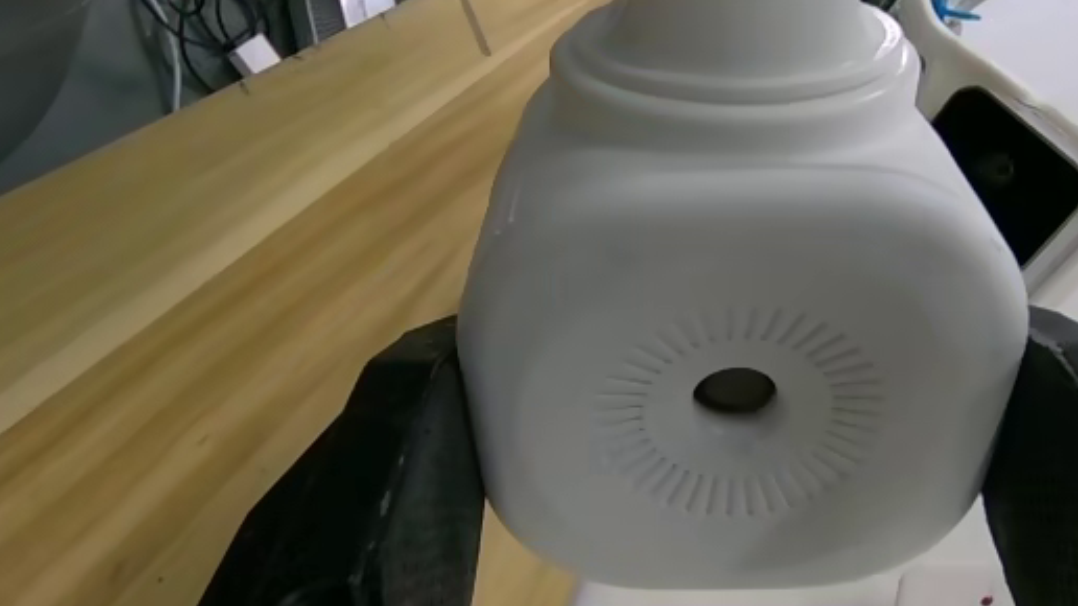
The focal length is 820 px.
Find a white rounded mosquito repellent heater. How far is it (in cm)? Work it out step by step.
Pixel: (742, 339)
Endpoints: (479, 245), (999, 236)
Span in pixels = √((999 - 479)² + (245 - 236)²) = 520 px
Real span ≈ 4.9 cm
Depth = focal length · real span / span in pixels = 820 · 4.9 / 520 = 7.7 cm
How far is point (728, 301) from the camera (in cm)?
7.7
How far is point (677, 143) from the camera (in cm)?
7.5
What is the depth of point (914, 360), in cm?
7.9
